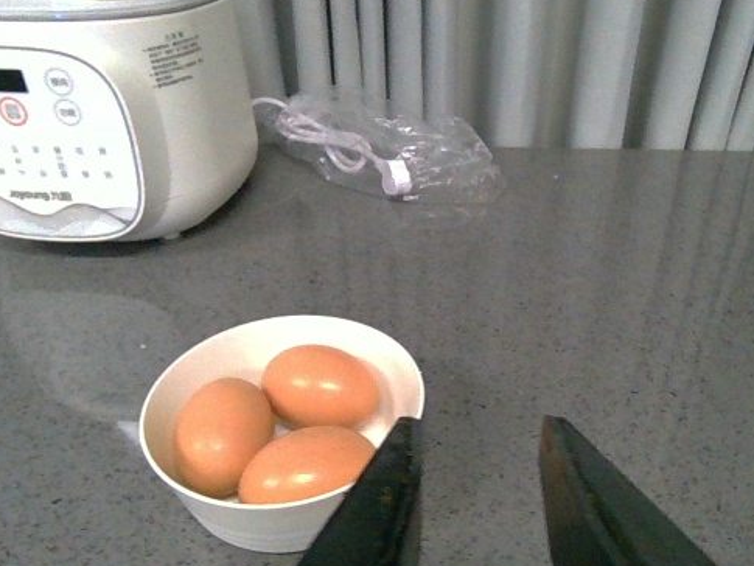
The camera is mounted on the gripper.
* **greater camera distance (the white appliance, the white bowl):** The white appliance.
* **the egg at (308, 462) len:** 53 mm.
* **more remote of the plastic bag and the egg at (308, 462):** The plastic bag.
